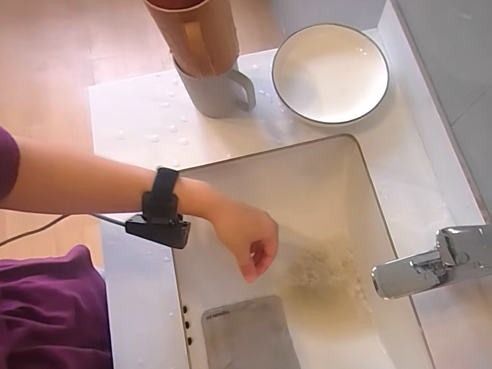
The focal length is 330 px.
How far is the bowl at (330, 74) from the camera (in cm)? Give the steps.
Opposite edges: (271, 74), (389, 74)
Actual span ≈ 18.3 cm
Span in the image = 389 - 271 = 118 px
Depth = focal length · actual span / span in the image = 330 · 18.3 / 118 = 51.2 cm
